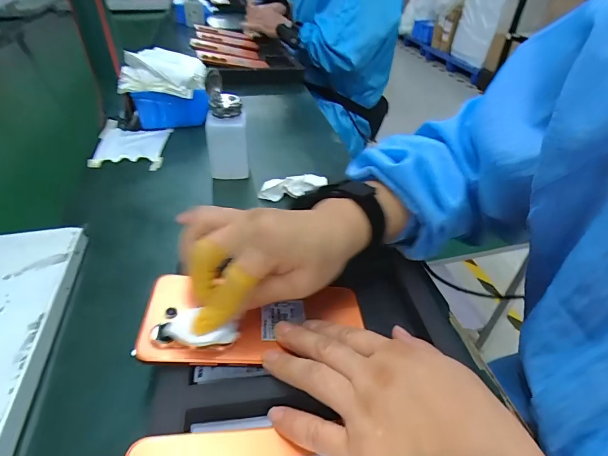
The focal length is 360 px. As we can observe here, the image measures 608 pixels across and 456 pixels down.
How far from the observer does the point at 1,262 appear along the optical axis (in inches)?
12.84

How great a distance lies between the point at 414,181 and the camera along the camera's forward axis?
30.0 cm

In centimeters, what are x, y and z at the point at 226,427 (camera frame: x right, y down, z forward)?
(-5.1, 13.3, 23.9)

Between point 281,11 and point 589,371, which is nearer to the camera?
point 589,371

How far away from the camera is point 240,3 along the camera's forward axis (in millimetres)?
1584

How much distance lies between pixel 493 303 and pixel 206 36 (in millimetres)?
1103

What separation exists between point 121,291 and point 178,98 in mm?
348

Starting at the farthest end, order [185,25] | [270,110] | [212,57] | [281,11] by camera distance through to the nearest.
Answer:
[185,25] > [281,11] > [212,57] > [270,110]

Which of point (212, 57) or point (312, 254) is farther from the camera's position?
point (212, 57)

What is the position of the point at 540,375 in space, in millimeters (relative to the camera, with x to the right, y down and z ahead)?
(156, 97, 236)

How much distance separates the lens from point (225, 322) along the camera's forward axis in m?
0.25

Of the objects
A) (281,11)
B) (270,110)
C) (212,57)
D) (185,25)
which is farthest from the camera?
(185,25)

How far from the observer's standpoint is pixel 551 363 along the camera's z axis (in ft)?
0.75

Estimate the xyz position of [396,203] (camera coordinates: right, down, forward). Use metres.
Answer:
(0.080, -0.022, 0.310)

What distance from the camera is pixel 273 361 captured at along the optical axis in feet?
0.81

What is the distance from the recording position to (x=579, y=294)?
21.3 cm

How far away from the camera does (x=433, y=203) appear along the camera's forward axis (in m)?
0.31

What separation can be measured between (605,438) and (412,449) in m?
0.10

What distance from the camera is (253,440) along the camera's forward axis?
212 mm

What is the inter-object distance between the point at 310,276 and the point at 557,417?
17.0cm

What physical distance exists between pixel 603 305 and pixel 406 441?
13.3 cm

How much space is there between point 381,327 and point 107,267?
274mm
